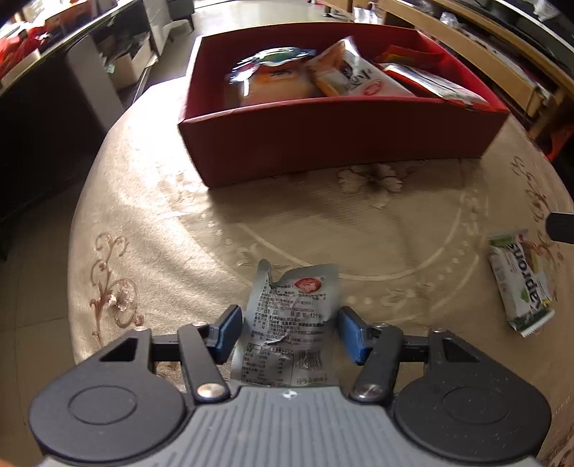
1. Depth estimate for the point at (104, 222), please.
19.2 cm.
2. Please determine how far apart the point at (400, 36) and the point at (251, 159) are.
27.0 cm.
3. Tell me the distance between the camera and the point at (59, 244).
43.2 cm.
4. What's the camera depth reading for the point at (209, 233)?
18.6 cm.
5. How long would a straight line from the point at (433, 444) to the point at (209, 233) be?
17.9 cm.
6. Check the photo: how much farther is the point at (400, 36) than the point at (471, 253)?
6.0 cm.
